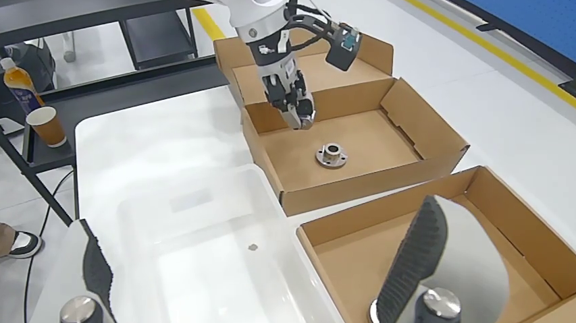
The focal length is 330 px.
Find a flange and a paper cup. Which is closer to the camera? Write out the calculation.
Flange: pixel (331, 156), depth: about 56.2 cm
Paper cup: pixel (46, 127), depth: about 87.0 cm
Comparison: 56.2 < 87.0
Closer: flange
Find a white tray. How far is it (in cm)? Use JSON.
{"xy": [167, 295], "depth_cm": 42.1}
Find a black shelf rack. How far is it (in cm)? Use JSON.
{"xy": [46, 7], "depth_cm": 74.2}
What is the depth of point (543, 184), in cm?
127.2
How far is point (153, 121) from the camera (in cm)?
63.5
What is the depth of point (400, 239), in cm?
47.7
